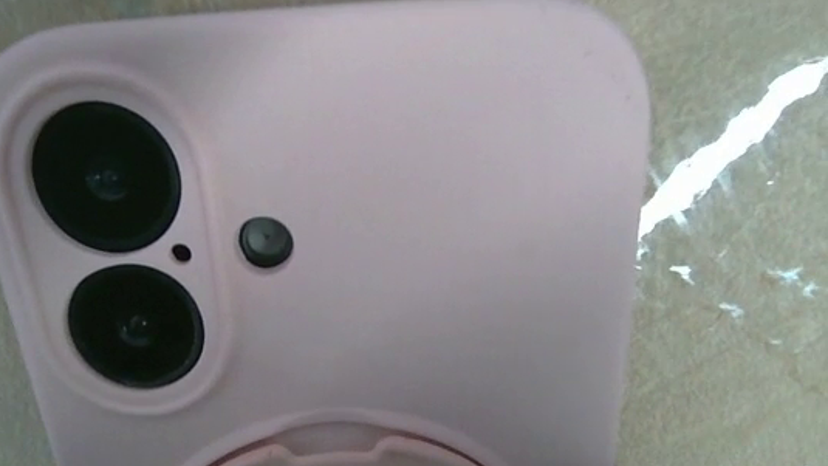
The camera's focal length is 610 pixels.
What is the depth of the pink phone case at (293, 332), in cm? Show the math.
Real size ≈ 7.3 cm
Edges: (17, 332), (627, 332)
Apparent size = 627 − 17 = 610 px
Distance = focal length × real size ÷ apparent size = 610 × 7.3 ÷ 610 = 7.3 cm
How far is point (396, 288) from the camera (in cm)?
6.9
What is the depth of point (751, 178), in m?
0.077
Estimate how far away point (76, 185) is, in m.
0.066
